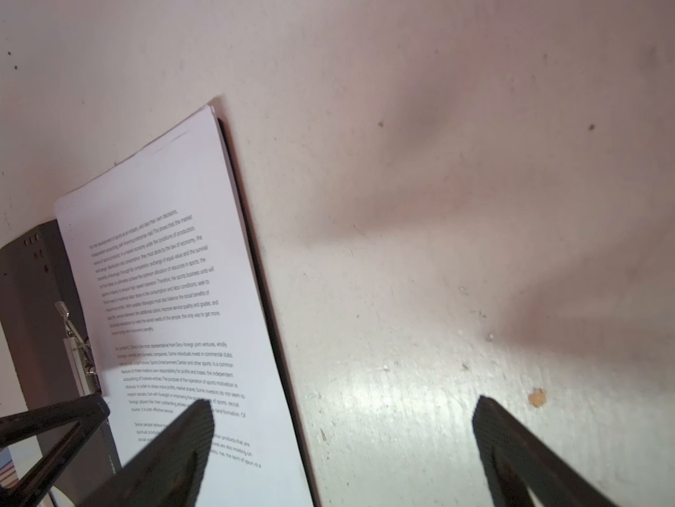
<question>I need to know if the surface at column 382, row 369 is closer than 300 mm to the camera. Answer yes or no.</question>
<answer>Yes</answer>
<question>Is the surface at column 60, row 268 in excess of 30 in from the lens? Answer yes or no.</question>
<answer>No</answer>
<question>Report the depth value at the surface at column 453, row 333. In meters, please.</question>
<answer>Maybe 0.120 m.</answer>
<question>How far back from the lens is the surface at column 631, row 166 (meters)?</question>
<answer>Its depth is about 0.087 m.</answer>
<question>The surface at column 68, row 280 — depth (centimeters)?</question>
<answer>About 27.2 cm from the camera.</answer>
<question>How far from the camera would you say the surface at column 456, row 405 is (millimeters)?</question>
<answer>It's roughly 124 mm from the lens.</answer>
